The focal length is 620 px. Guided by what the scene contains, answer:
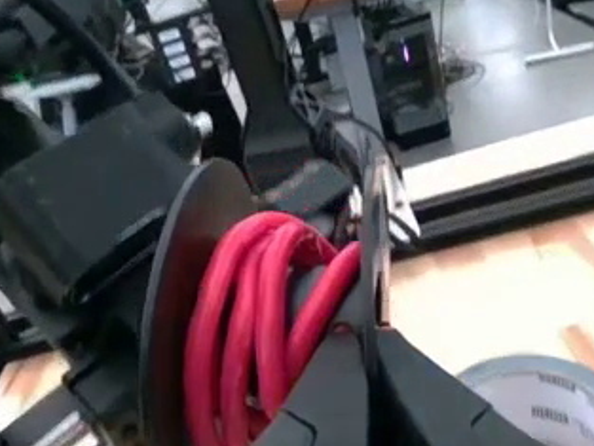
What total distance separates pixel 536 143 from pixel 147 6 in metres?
1.766

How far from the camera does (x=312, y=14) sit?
1954 mm

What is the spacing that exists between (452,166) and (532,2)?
147.26 inches

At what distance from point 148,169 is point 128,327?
5.3cm

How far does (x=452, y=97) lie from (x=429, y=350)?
270.4cm

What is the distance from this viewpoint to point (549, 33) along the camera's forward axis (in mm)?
3305

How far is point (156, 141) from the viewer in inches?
6.89

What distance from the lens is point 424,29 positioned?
2.466 meters

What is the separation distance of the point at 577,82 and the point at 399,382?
9.816 ft

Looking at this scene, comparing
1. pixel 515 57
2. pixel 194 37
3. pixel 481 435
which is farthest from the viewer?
pixel 515 57

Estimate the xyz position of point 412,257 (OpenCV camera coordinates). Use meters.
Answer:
(0.110, 0.033, 0.584)

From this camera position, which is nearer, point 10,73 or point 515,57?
point 10,73

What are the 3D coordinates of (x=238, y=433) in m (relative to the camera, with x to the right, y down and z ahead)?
(-0.010, 0.037, 0.107)

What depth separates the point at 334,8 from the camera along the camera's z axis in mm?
1929

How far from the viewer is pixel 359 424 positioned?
6.9 cm

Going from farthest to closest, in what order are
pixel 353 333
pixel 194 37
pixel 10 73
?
pixel 194 37
pixel 10 73
pixel 353 333

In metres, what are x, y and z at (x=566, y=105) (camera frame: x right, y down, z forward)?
(1.125, -0.488, 2.578)

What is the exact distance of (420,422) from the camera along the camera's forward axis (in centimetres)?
7.0

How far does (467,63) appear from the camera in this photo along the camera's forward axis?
3.344 metres

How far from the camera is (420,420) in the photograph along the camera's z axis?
0.070m

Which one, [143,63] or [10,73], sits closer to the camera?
[10,73]

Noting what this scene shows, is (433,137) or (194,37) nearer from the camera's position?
(194,37)

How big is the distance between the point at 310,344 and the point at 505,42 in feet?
12.161
